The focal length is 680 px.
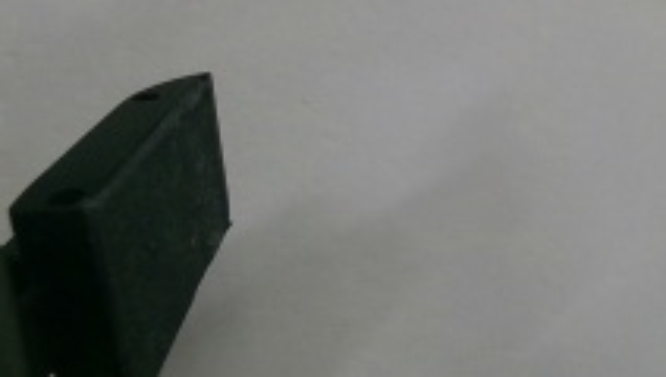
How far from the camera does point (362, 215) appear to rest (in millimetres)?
135

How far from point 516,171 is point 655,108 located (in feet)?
0.162

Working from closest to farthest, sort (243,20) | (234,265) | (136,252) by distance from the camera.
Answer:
(136,252), (234,265), (243,20)

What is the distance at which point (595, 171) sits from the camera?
153 mm

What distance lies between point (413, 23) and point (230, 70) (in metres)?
0.047

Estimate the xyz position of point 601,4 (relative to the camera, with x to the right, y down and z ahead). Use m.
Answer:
(0.075, -0.052, 0.181)

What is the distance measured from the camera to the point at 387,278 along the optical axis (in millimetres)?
129

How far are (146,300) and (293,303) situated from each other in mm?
45

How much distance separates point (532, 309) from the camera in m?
0.133

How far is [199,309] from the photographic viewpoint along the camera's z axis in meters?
0.120

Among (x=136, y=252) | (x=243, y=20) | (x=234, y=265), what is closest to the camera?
(x=136, y=252)

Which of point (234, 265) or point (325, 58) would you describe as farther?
point (325, 58)

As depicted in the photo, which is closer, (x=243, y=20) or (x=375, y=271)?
(x=375, y=271)

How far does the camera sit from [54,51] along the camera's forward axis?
5.37 inches

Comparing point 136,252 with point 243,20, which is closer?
point 136,252

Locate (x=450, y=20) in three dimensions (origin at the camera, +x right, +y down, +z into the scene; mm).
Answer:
(29, -42, 164)

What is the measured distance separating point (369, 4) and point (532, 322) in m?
0.082

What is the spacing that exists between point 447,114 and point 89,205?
96 millimetres

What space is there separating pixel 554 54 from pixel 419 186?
5.8 centimetres

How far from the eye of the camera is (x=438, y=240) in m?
0.135

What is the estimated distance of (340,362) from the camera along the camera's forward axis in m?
0.120

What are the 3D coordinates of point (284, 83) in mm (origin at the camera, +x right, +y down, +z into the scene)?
(-10, -22, 145)

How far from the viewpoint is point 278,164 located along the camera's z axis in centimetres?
13.6
